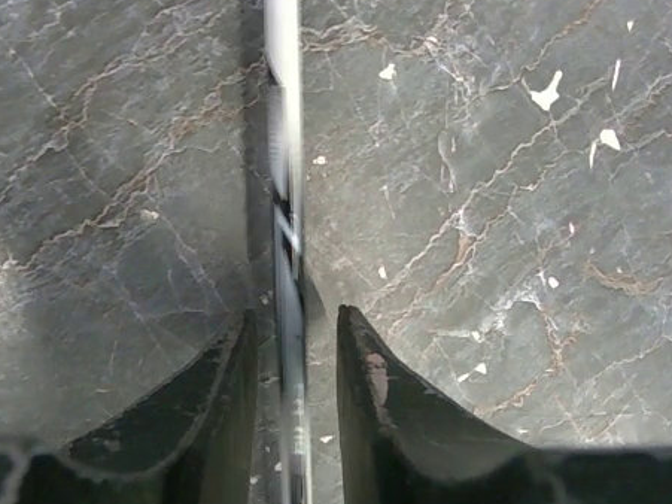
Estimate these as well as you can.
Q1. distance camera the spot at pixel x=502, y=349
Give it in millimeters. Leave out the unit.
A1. 182

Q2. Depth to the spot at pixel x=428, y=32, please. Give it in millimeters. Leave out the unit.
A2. 154

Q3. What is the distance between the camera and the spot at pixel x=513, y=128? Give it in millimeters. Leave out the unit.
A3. 168

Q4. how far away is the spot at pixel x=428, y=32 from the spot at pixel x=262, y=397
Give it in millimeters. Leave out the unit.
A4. 96

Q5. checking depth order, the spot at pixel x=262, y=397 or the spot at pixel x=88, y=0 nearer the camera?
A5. spot at pixel x=88, y=0

